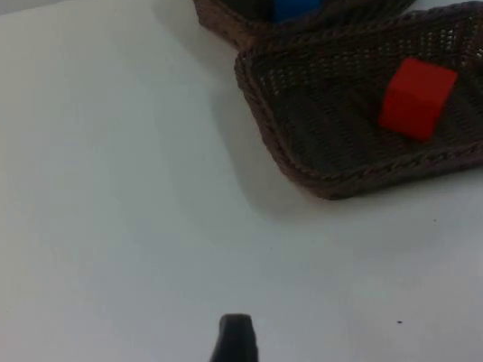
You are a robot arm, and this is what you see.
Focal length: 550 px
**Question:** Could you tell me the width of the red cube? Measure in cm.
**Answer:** 5.0

